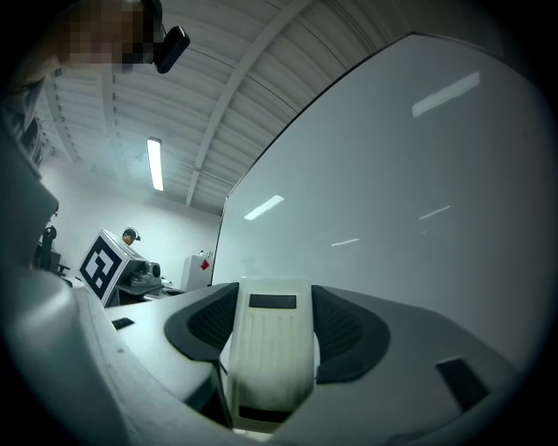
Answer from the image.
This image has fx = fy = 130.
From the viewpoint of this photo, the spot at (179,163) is 1.70 meters away.
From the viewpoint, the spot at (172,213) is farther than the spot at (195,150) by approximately 0.87 meters.
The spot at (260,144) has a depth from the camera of 1.51 meters.
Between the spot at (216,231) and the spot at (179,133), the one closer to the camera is the spot at (179,133).
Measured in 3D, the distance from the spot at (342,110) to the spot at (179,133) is 1.98 meters.
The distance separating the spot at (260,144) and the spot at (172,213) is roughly 2.40 meters.
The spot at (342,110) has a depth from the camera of 0.21 meters.
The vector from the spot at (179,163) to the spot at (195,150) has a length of 0.46 meters.
